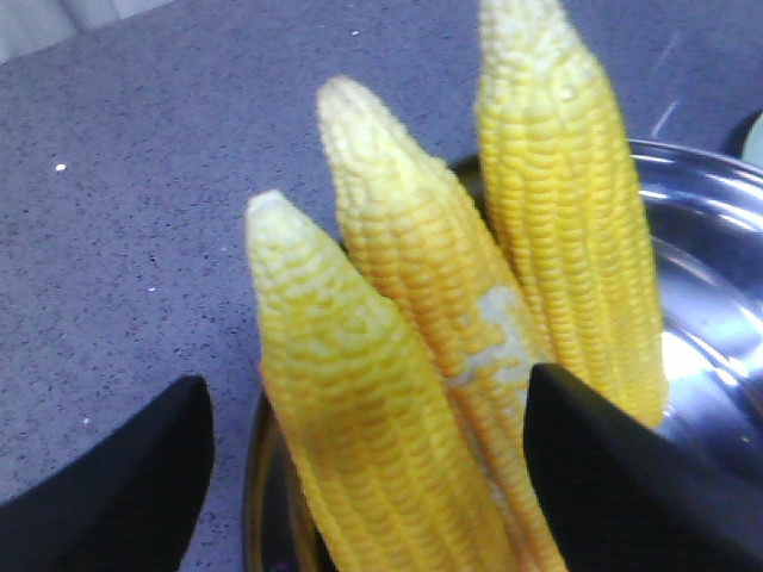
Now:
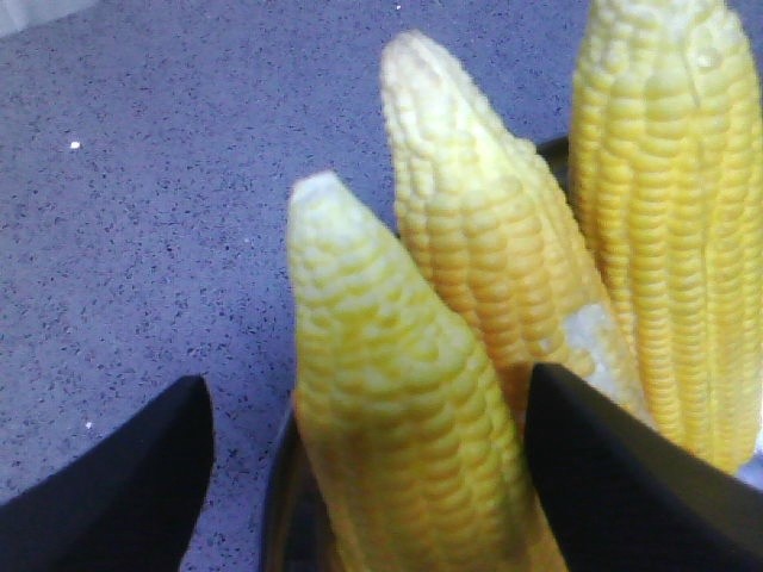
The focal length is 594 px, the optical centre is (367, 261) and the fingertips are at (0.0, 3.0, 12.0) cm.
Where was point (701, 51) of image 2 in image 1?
[563, 86]
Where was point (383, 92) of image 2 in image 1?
[320, 124]
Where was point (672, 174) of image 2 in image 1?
[552, 182]
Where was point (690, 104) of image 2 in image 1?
[557, 127]
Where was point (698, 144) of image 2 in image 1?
[567, 158]
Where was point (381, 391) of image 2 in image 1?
[322, 357]
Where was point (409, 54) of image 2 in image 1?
[338, 94]
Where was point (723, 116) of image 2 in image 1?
[584, 135]
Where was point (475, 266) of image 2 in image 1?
[402, 260]
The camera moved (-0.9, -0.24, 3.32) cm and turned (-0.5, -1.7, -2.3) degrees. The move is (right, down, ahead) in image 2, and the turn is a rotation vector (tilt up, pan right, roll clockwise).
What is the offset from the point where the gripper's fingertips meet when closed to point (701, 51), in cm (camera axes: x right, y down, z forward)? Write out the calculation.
Same point in image 1: (563, 86)
Lens distortion: small
Corrected for the turn = (563, 86) rotated by (0.5, 1.7, 2.3) degrees = (590, 87)
Shift in x = 590 − 701 = -111 px
Pixels from centre = 590 − 367 = 223 px
Depth = (focal length × move right − pixels from centre × move ahead) / shift = (594 × (-0.9) − 223 × 3.32) / (-111) = (-534.6 − 740.36) / (-111) = -1274.96 / (-111) = 11.5 cm
Right of the camera = (x − centre x) × depth / focal length = (701 − 367) × 11.5 / 594 = 6.5 cm
Down from the camera = (y − centre y) × depth / focal length = (51 − 261) × 11.5 / 594 = -4.1 cm
From the fingertips = (right, down, depth) − fingertips = (6.5, -4.1, 11.5) − (0.0, 3.0, 12.0) = (6.5, -7.1, -0.5) cm
Between the fingers? no
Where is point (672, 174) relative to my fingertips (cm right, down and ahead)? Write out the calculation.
Same point in image 1: (552, 182)
Lens distortion: small
Corrected for the turn = (552, 182) rotated by (0.5, 1.7, 2.3) degrees = (575, 184)
Shift in x = 575 − 672 = -97 px
Pixels from centre = 575 − 367 = 208 px
Depth = (focal length × move right − pixels from centre × move ahead) / shift = (594 × (-0.9) − 208 × 3.32) / (-97) = (-534.6 − 690.56) / (-97) = -1225.16 / (-97) = 12.6 cm
Right of the camera = (x − centre x) × depth / focal length = (672 − 367) × 12.6 / 594 = 6.5 cm
Down from the camera = (y − centre y) × depth / focal length = (174 − 261) × 12.6 / 594 = -1.8 cm
From the fingertips = (right, down, depth) − fingertips = (6.5, -1.8, 12.6) − (0.0, 3.0, 12.0) = (6.5, -4.8, 0.6) cm
Between the fingers? no
